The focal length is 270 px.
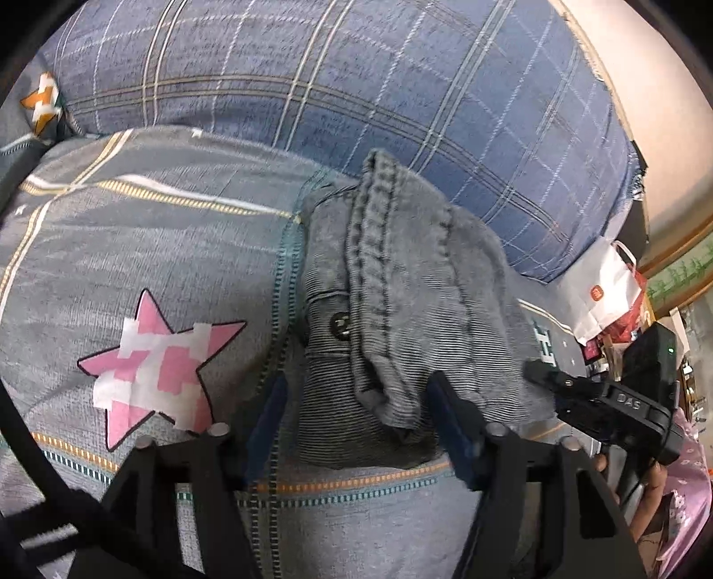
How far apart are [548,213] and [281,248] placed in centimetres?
45.3

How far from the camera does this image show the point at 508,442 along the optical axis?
66 millimetres

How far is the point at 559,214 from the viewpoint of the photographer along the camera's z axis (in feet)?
1.257

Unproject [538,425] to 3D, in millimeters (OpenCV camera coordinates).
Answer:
(228, 149, 260)

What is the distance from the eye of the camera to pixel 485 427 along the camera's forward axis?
7.4cm

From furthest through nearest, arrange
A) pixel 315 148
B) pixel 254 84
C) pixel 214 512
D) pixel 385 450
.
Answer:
pixel 315 148
pixel 254 84
pixel 385 450
pixel 214 512

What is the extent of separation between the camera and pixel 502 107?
0.787ft

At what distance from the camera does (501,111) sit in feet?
0.797

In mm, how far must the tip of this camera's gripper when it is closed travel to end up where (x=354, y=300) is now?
37

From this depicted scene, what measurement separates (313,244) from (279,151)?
163 millimetres

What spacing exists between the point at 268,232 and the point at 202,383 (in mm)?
121

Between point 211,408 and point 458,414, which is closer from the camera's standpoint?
point 458,414

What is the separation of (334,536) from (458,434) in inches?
4.39

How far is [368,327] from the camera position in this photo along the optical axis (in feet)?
0.403

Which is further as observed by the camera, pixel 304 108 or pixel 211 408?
pixel 304 108

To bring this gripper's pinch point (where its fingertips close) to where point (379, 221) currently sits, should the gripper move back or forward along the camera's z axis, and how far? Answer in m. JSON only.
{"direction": "forward", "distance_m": 0.026}

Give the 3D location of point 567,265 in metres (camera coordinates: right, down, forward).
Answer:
(0.512, -0.098, 0.511)

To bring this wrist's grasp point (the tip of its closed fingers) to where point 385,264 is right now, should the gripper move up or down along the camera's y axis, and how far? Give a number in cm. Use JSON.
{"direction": "up", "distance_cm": 5.7}

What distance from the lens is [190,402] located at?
0.352 ft

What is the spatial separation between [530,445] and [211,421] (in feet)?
0.439

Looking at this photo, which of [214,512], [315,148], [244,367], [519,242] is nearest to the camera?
[214,512]

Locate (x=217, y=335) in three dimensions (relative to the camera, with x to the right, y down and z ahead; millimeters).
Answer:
(-76, 16, 137)

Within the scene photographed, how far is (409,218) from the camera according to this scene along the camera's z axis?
0.165m

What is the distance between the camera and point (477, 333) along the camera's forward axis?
0.146 meters

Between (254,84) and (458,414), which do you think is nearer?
(458,414)

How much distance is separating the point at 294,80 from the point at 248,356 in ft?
0.805

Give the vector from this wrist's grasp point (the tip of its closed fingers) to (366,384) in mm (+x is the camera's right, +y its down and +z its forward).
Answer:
(5, -1, -16)
